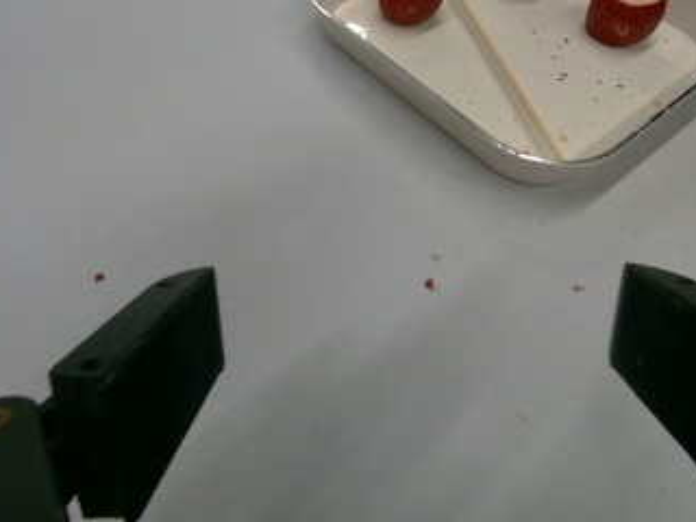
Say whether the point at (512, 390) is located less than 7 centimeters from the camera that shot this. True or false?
False

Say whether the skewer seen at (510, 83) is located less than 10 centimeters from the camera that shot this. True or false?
False

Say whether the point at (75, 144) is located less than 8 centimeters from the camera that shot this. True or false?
False

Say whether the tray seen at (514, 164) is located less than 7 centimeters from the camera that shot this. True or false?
False

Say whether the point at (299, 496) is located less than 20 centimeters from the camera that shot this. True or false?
True

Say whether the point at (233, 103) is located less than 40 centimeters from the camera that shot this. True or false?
True

